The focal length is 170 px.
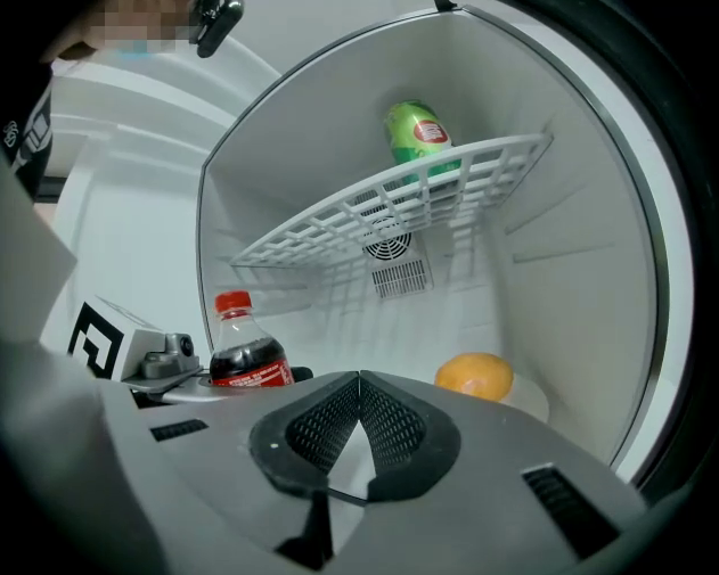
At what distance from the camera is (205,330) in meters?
0.169

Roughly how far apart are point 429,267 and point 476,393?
19.1cm

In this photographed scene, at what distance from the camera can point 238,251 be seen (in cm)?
21.9

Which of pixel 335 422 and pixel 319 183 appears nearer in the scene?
pixel 335 422

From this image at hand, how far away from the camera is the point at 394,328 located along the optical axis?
0.295m

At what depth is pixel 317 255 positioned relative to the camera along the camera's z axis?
0.898 feet

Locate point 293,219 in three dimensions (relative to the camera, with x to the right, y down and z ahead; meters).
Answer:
(-0.061, -0.064, 0.147)

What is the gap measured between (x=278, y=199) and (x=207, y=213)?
14.7cm

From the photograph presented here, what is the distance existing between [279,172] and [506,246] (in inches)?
14.26

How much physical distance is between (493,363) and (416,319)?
0.469 ft

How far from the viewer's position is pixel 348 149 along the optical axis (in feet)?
0.743

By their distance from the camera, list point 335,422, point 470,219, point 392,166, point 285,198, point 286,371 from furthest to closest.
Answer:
1. point 285,198
2. point 392,166
3. point 470,219
4. point 286,371
5. point 335,422

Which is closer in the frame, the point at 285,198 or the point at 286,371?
the point at 286,371

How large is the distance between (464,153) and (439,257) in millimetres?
184

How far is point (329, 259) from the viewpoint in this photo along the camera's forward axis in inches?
13.41

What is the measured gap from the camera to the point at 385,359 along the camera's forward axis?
30.4 cm

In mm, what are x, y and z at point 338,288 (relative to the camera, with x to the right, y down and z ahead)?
(-41, 2, 336)

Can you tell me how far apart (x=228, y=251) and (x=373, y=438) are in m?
0.269

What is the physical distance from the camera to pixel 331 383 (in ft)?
0.287

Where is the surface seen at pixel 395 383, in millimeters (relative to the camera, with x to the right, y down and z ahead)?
(20, 52, 85)

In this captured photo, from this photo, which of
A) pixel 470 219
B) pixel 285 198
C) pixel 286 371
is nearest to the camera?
pixel 286 371

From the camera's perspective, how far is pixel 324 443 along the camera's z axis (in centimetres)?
6.4

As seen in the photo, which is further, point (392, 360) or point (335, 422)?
point (392, 360)
